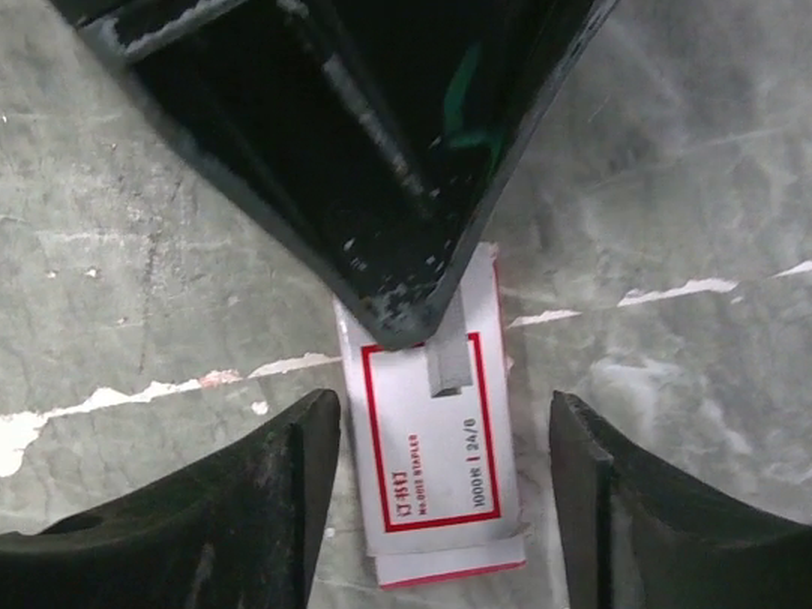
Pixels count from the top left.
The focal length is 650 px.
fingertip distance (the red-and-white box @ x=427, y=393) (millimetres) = 5
